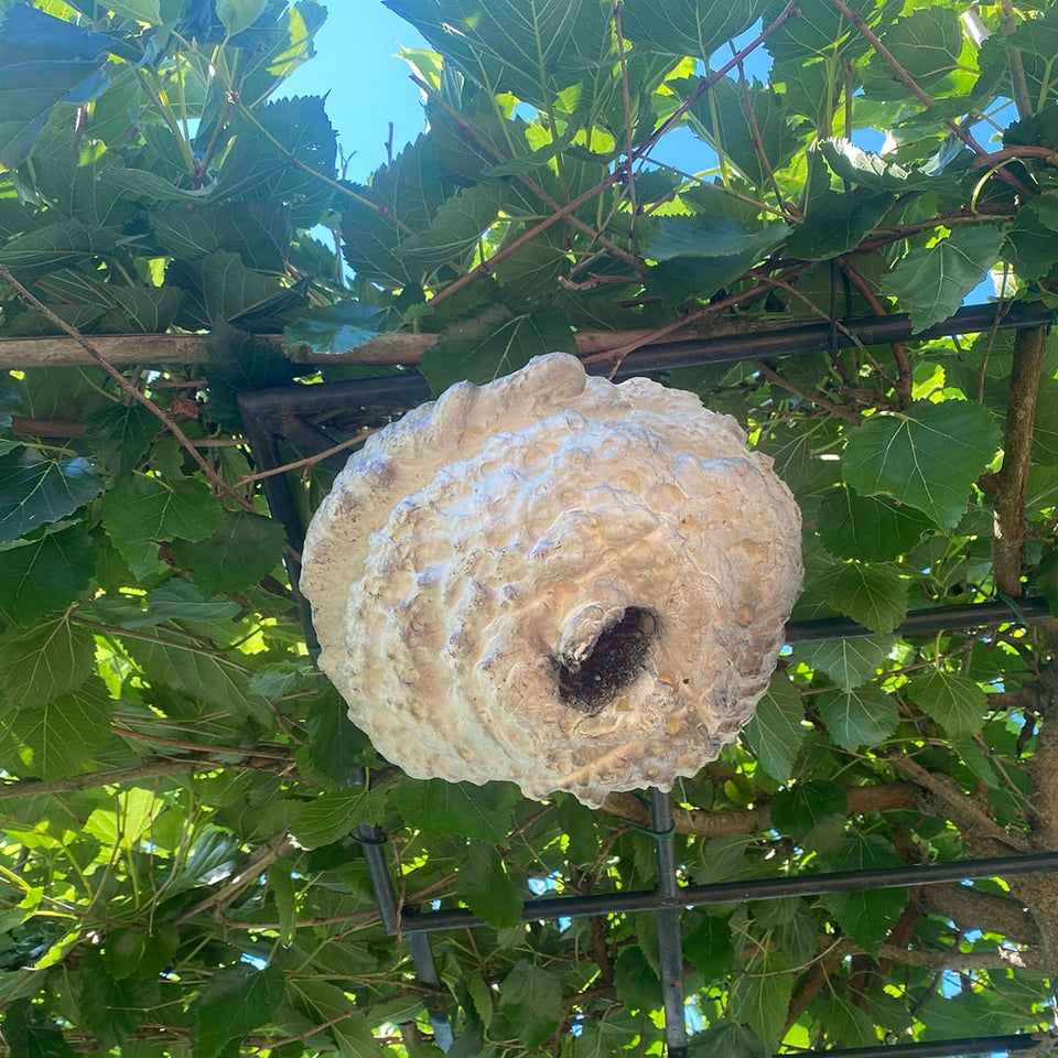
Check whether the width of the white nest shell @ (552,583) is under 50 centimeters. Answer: yes
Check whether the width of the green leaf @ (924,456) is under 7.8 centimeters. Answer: no
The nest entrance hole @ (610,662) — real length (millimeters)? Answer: 64 millimeters
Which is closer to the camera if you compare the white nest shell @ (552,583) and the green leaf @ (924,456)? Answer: the white nest shell
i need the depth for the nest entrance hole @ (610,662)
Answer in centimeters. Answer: 79.9 centimeters
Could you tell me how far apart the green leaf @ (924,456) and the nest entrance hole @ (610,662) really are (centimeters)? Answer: 28.3 centimeters
